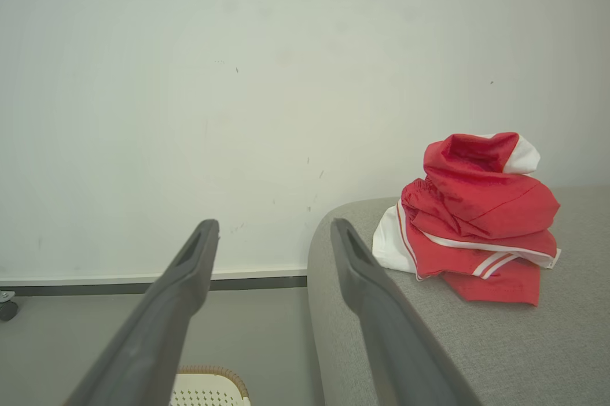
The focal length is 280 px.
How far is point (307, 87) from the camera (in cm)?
61.2
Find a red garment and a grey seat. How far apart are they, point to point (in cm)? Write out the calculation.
Red garment: at (481, 208), depth ≈ 28.0 cm
Grey seat: at (563, 353), depth ≈ 23.4 cm
Gap across the image ≈ 13.8 cm
Depth gap = 28.0 - 23.4 = 4.6 cm
Distance = √(gap across the image² + depth gap²) = √(13.8² + 4.6²) = 14.5 cm
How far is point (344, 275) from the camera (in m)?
0.093
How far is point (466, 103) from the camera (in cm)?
62.4
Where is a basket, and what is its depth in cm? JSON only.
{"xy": [208, 386], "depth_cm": 47.5}
